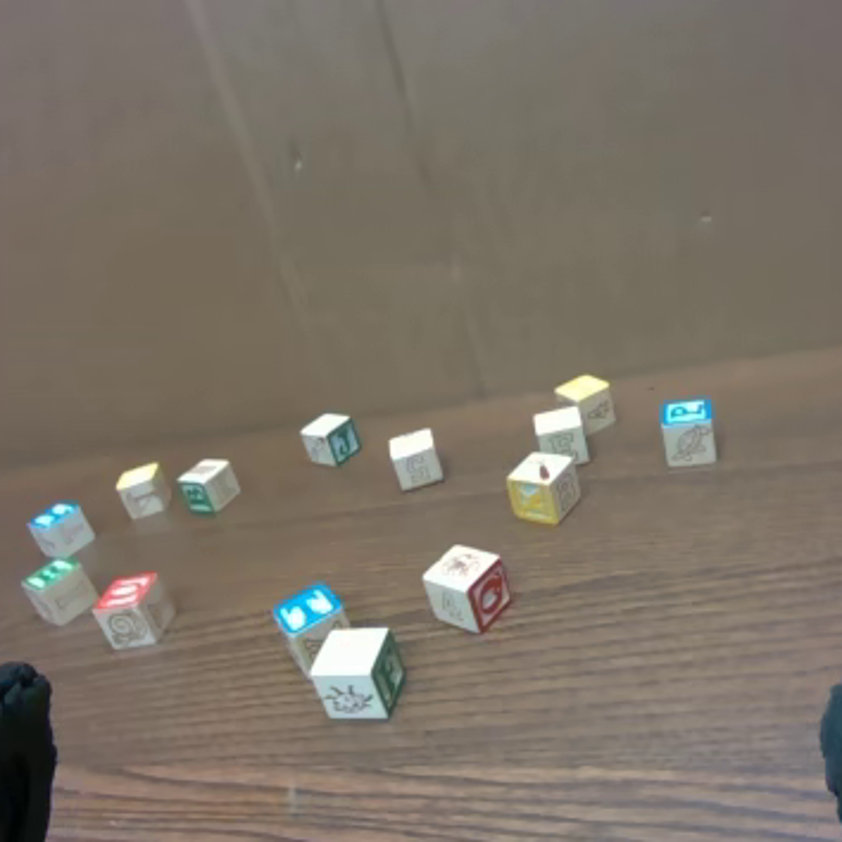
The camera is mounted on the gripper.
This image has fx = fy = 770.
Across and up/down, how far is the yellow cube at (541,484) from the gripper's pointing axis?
Right by 47 millimeters, then down by 146 millimeters.
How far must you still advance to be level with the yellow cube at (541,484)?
323 millimeters.
